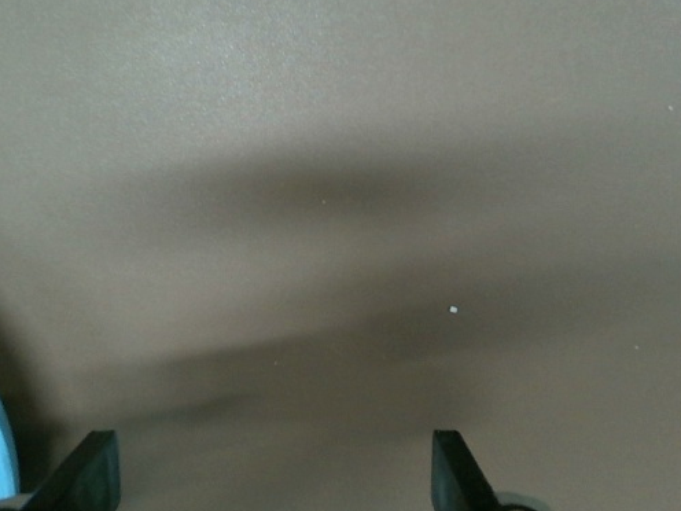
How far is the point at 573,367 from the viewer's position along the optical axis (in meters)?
0.23

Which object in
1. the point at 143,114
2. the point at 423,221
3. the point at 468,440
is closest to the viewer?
the point at 143,114

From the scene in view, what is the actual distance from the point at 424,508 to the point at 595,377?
94 mm

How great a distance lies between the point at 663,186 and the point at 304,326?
0.501 ft

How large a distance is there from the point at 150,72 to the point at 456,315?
0.15m

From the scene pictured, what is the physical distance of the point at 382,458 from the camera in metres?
0.23

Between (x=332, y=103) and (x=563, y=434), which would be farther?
(x=563, y=434)

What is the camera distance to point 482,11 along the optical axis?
0.630 feet

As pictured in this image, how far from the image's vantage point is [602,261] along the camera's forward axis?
0.723ft

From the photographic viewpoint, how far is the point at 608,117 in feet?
0.68

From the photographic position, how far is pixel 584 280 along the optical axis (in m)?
0.22

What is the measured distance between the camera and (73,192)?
0.19 metres

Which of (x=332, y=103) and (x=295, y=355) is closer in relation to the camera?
(x=332, y=103)

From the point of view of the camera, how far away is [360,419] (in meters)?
0.23

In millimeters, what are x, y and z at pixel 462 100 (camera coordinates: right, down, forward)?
(45, -58, 199)

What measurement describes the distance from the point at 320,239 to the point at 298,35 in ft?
0.25

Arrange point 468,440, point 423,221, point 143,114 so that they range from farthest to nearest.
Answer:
1. point 468,440
2. point 423,221
3. point 143,114

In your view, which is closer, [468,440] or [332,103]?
[332,103]

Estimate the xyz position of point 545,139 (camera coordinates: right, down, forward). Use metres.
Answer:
(0.078, -0.044, 0.206)

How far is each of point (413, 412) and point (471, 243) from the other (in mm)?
76

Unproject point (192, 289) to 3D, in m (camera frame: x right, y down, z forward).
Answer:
(-0.058, 0.013, 0.206)

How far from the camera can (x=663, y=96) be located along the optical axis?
20.6 centimetres
